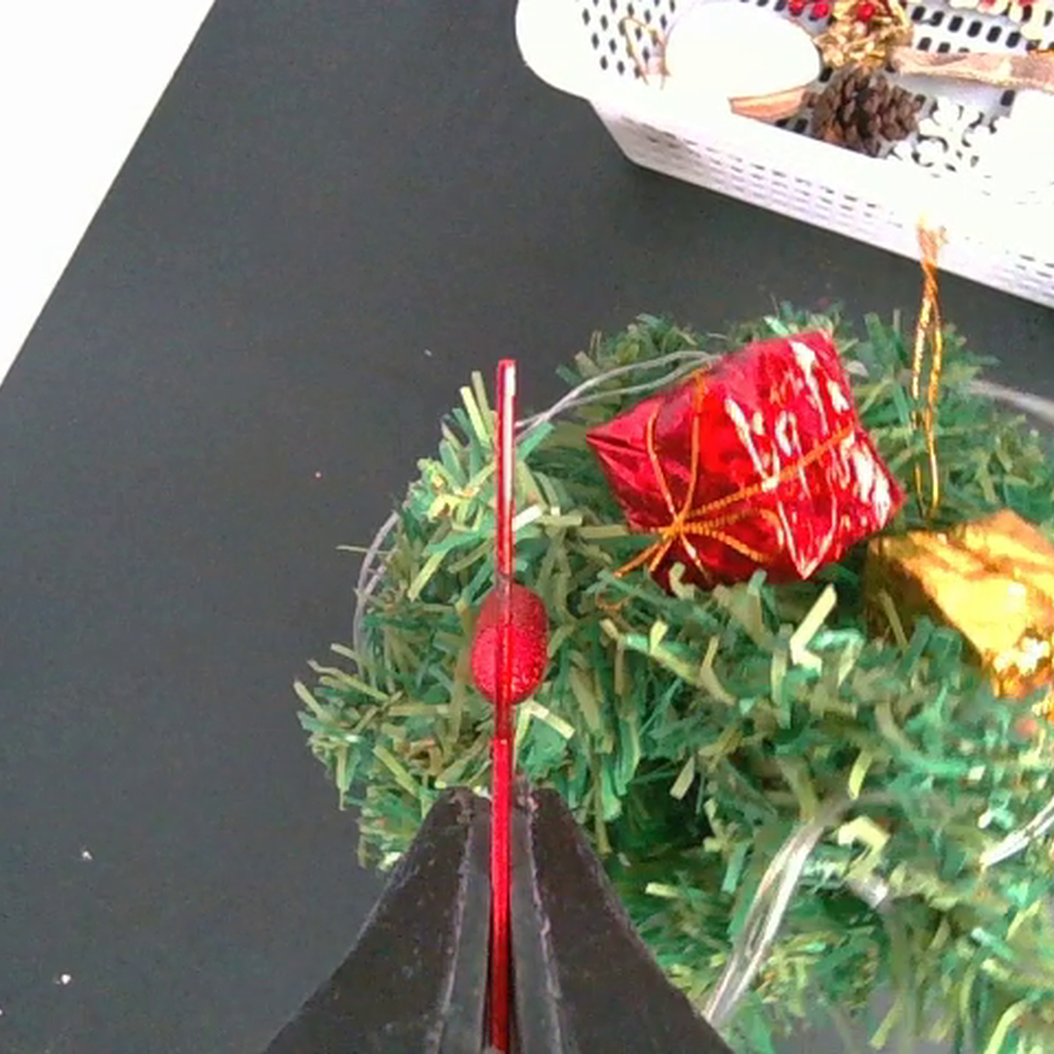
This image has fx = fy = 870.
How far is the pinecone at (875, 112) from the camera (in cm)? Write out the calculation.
Real size ~ 5.2 cm
Opposite edges: (815, 92), (917, 126)
Apparent size = sqrt((917 - 815)**2 + (126 - 92)**2) = 108 px
Depth = focal length * real size / apparent size = 870 * 5.2 / 108 = 41.9 cm
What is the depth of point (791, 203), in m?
0.409
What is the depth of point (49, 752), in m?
0.448
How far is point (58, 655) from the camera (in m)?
0.458
